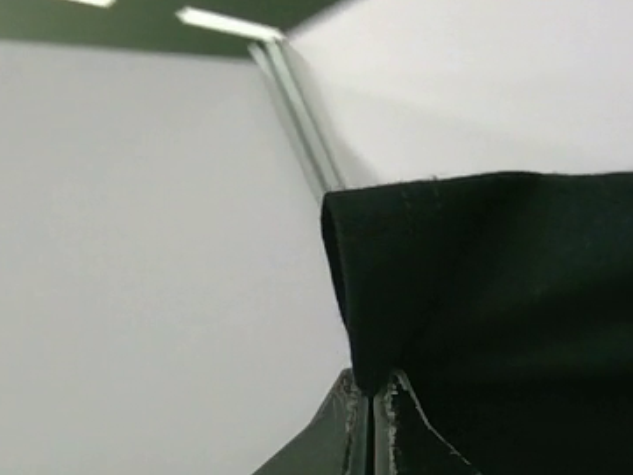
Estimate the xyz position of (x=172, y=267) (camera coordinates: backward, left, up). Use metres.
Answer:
(-0.623, 0.127, -0.028)

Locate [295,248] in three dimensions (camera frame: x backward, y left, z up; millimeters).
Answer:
(-758, 22, -13)

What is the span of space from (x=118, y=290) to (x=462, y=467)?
51.7 centimetres

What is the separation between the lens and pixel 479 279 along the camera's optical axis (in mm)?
137

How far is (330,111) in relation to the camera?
84.1cm

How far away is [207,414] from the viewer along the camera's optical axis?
573 millimetres

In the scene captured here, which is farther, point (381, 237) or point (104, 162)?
point (104, 162)

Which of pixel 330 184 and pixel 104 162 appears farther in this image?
pixel 330 184

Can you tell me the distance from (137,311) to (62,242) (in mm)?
79

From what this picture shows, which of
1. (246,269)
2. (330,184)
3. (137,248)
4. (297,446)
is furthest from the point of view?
(330,184)

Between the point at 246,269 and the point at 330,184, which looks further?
the point at 330,184

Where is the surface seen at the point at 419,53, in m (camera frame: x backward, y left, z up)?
(-0.760, -0.114, 0.200)

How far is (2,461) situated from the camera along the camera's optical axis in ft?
1.463

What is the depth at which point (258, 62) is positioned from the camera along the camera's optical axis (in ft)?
2.782

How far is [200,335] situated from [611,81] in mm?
457

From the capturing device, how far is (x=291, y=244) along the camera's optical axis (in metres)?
0.756

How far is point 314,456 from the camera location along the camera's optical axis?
9.3cm

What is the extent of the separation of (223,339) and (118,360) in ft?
0.360

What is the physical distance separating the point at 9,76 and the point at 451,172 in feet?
1.461

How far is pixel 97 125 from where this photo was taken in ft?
2.089

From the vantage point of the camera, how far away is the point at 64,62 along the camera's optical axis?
0.639m

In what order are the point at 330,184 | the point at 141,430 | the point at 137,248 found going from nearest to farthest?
1. the point at 141,430
2. the point at 137,248
3. the point at 330,184

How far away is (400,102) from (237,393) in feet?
1.249
